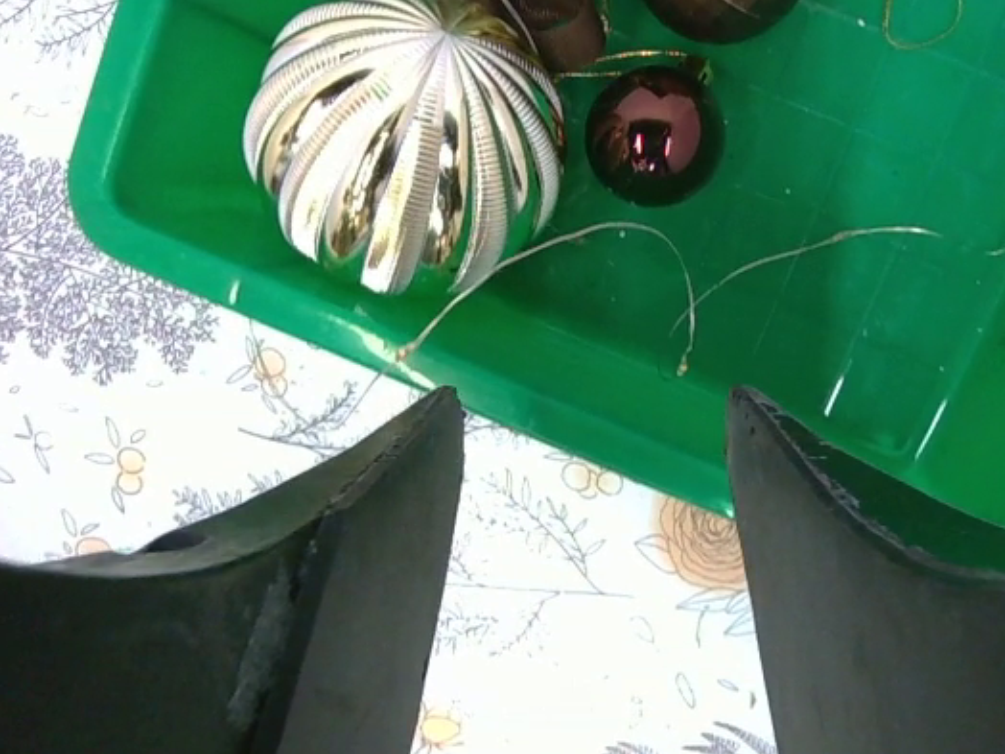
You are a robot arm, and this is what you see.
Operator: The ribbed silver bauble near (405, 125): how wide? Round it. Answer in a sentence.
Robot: I'd estimate 7cm.
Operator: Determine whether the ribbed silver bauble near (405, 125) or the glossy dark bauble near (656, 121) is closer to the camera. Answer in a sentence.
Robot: That's the ribbed silver bauble.
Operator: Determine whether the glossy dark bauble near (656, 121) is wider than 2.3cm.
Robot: Yes
